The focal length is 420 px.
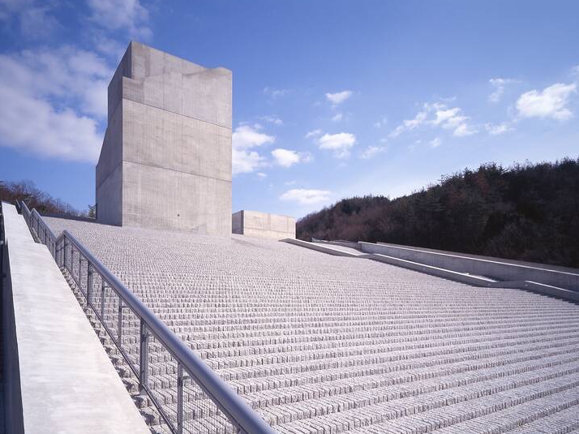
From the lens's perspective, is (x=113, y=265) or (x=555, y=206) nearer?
(x=113, y=265)

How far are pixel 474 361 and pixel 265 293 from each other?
12.4ft

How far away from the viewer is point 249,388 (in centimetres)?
375

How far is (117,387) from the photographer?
115 inches

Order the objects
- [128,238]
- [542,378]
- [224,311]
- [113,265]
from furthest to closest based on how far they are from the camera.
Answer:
1. [128,238]
2. [113,265]
3. [224,311]
4. [542,378]

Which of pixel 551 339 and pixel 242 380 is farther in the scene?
pixel 551 339

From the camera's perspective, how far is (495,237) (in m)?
26.2

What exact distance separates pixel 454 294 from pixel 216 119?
15311mm

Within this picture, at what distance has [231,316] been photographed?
6.03 m

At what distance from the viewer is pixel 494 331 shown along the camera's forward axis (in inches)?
286

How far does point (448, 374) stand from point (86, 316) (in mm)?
4045

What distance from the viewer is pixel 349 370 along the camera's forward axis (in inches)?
177

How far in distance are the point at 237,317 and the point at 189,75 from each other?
17.6 m

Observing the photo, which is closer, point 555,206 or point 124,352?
point 124,352

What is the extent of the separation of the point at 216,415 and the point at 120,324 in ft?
5.94

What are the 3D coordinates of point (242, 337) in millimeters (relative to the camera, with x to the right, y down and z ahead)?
(-578, 1485, 5183)

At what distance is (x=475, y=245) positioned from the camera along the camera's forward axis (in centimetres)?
2736

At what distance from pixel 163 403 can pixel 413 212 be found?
3042 centimetres

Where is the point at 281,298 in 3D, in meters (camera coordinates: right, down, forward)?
(-0.14, 1.49, 7.60)

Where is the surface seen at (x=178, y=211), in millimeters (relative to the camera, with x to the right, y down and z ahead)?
(-5203, -263, 19703)

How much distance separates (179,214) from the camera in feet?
64.8

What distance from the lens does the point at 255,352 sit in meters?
4.74

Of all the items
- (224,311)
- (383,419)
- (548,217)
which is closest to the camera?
(383,419)
